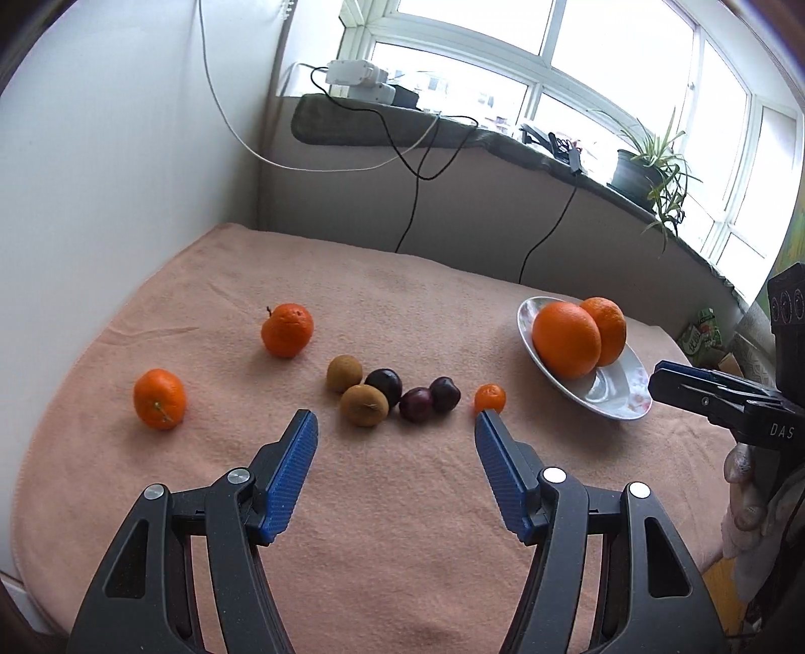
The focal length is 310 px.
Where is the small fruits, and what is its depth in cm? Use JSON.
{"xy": [393, 395], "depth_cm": 20.8}
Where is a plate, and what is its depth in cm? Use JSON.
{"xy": [611, 397], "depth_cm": 26.0}
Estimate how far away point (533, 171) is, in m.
0.44
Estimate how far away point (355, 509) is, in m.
0.15
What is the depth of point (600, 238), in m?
0.50
